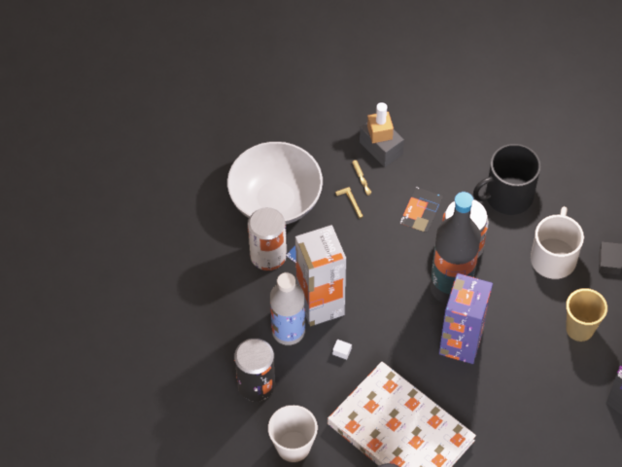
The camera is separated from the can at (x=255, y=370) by 2.63 m.
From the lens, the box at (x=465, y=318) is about 2.63 m away.
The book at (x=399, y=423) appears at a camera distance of 2.68 m.
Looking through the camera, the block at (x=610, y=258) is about 2.84 m away.
